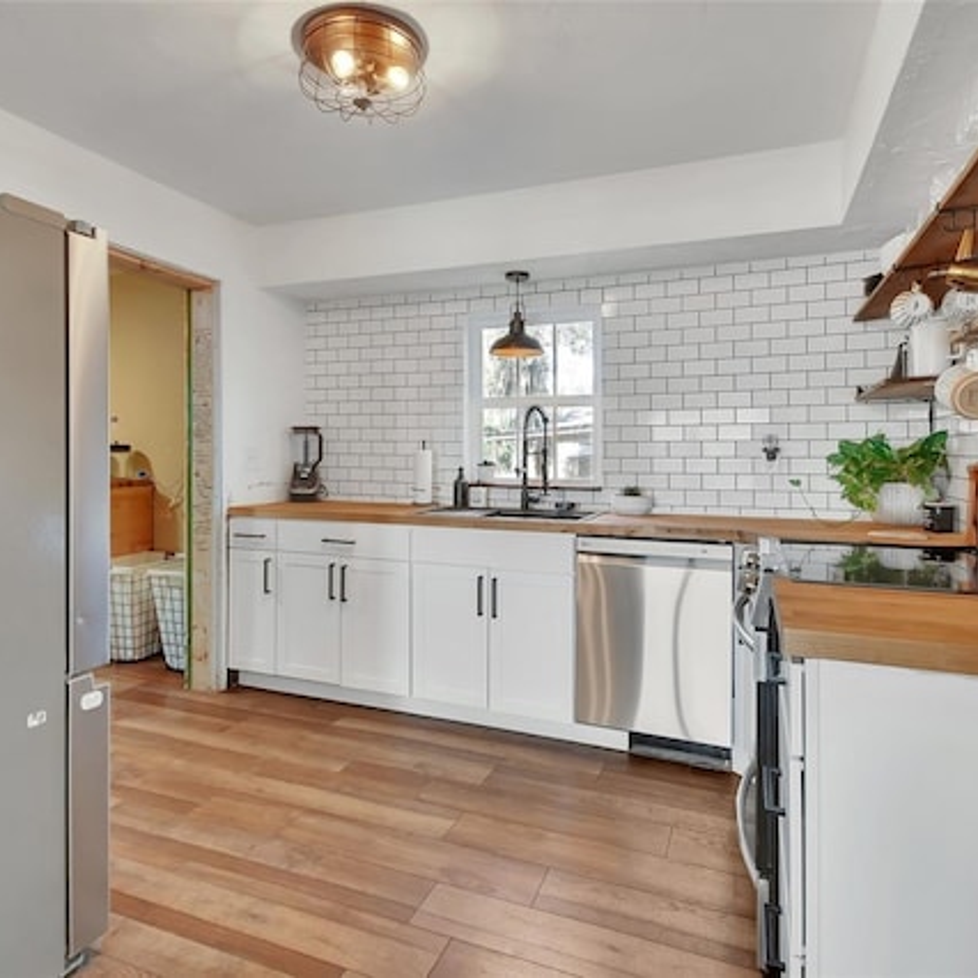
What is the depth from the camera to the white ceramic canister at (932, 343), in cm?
194.6
